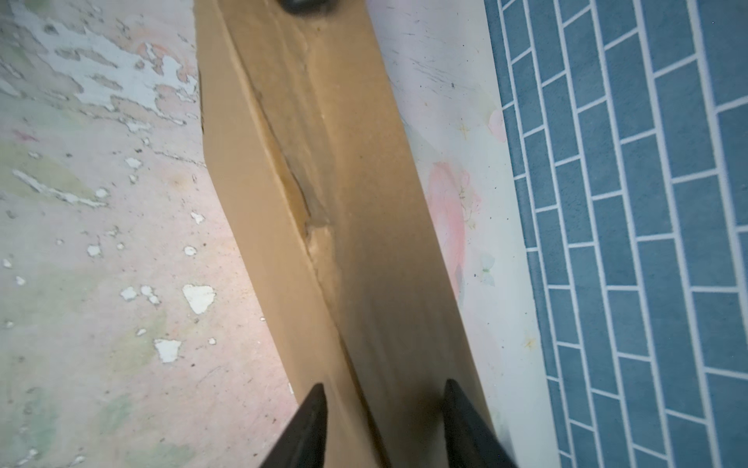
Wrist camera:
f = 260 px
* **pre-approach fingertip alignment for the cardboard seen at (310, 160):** 2 centimeters to the left, 7 centimeters up
